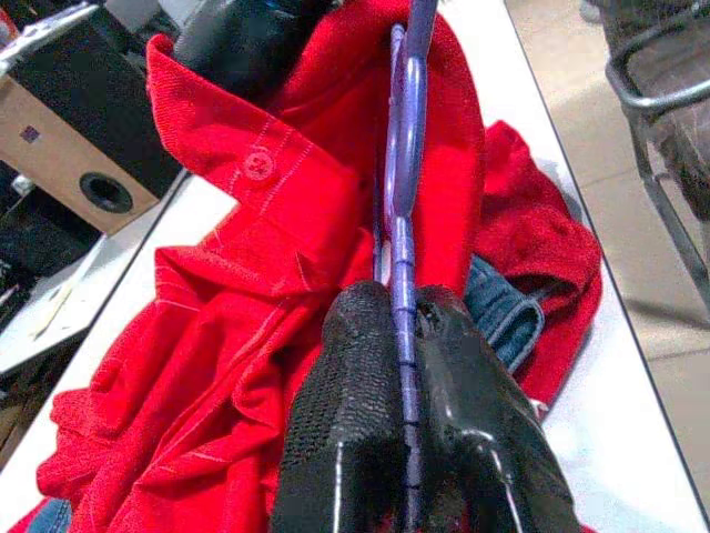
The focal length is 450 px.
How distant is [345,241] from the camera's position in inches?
6.68

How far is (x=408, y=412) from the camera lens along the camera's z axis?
0.068 meters

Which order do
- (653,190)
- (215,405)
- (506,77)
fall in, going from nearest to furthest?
(215,405) → (506,77) → (653,190)

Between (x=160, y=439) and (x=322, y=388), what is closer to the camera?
(x=322, y=388)

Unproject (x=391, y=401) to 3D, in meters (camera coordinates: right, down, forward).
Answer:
(0.004, 0.018, 0.062)

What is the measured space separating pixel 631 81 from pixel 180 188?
0.885 meters

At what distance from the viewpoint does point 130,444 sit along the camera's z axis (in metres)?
0.186

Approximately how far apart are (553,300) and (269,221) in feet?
0.468

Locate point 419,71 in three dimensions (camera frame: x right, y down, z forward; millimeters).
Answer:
(13, -41, 93)

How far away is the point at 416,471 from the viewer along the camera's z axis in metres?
0.066

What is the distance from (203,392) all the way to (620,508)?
176 mm

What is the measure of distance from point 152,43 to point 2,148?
40.12 inches

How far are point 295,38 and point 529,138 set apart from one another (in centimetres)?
27.6

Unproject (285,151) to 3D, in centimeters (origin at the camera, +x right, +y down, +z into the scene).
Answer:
(-2.5, -4.0, 15.3)

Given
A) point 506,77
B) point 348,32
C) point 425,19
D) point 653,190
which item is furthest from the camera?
point 653,190

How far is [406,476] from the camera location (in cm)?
6.5

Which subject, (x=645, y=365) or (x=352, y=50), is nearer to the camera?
(x=352, y=50)

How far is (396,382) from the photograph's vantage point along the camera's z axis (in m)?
0.065

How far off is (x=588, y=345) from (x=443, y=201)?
0.126 meters

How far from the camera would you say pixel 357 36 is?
14.3 centimetres

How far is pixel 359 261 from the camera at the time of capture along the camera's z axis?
176mm

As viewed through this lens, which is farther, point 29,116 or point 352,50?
point 29,116

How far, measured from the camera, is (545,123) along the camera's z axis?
36.8cm
